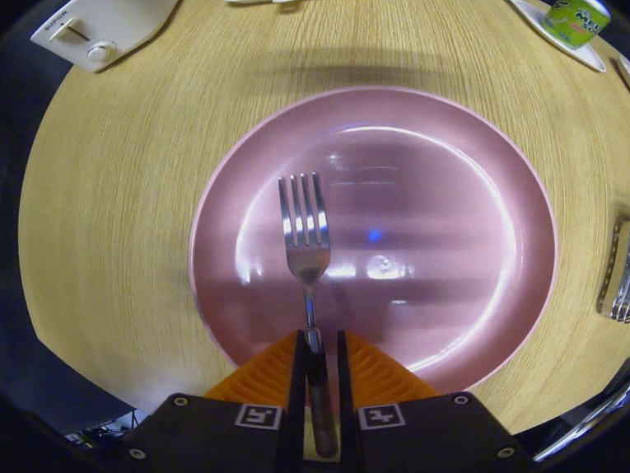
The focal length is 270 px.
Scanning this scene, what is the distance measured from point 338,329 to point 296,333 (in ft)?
0.092

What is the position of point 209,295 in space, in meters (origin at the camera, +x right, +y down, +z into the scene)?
(-0.058, 0.038, 0.139)

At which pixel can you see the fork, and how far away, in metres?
(305, 237), 0.148 metres

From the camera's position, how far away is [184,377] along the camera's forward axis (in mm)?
178

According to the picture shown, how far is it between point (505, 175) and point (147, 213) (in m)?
0.244

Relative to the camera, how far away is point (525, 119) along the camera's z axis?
14.0 cm

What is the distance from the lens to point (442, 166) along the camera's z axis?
0.465 feet

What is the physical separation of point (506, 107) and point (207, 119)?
225 millimetres

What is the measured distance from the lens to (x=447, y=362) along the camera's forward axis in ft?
0.462

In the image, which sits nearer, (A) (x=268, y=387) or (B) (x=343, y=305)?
(A) (x=268, y=387)

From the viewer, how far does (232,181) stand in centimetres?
13.5

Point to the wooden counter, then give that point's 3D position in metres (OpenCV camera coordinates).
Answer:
[119, 192], at (-0.163, -0.040, 0.178)

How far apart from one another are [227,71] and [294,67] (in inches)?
2.13

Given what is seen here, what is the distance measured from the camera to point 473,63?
14.3 centimetres

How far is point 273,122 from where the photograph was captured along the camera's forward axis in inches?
4.98

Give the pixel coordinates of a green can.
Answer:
(576, 17)

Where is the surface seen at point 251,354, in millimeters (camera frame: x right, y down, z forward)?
(-38, 80, 142)

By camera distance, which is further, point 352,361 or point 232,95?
point 232,95

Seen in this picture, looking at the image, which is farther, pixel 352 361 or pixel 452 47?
pixel 452 47

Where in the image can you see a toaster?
(114, 11)

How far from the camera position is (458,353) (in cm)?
14.1

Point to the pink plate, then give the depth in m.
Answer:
(448,167), 0.141 m
